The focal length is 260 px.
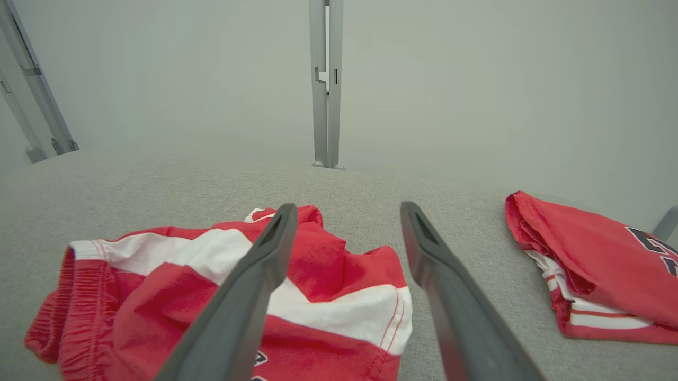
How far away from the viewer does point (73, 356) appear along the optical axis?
0.14 meters

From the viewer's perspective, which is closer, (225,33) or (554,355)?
(554,355)

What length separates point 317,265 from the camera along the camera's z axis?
18.4 cm

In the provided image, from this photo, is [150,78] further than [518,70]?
Yes

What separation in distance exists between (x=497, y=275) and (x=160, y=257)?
0.31 metres

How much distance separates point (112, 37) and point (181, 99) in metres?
0.26

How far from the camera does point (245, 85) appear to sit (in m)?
0.74

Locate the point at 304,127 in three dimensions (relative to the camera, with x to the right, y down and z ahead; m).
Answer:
(-0.101, -0.183, 0.763)

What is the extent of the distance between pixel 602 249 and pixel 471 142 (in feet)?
1.50

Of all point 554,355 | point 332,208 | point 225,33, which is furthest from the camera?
point 225,33

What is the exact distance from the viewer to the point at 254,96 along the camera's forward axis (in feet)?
2.45

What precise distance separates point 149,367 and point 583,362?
0.980 ft

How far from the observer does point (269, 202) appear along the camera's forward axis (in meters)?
0.35

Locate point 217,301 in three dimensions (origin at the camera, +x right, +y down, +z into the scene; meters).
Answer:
(-0.031, 0.028, 0.065)

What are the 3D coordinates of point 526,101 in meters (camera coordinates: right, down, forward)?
(0.436, -0.207, 0.601)

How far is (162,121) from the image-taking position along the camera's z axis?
85.9cm

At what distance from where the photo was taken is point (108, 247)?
7.42 inches

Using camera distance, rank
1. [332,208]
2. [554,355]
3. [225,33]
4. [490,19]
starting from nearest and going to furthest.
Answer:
[554,355], [332,208], [490,19], [225,33]

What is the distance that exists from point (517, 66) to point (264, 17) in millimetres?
606

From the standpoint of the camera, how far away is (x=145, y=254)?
0.670 feet

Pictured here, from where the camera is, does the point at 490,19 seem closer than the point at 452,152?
Yes

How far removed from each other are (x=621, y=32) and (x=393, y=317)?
0.75 metres

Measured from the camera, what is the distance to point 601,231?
288 millimetres
